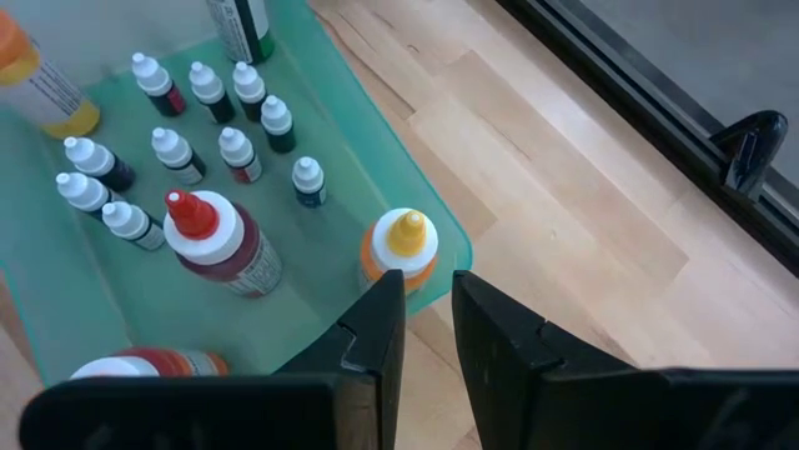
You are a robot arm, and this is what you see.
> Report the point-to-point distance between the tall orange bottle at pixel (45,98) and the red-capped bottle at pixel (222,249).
They're about 16 cm apart.
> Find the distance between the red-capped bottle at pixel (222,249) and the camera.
It's roughly 16 cm from the lens.
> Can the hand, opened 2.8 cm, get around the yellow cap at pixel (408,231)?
Yes
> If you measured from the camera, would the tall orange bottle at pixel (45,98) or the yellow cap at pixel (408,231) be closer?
The yellow cap.
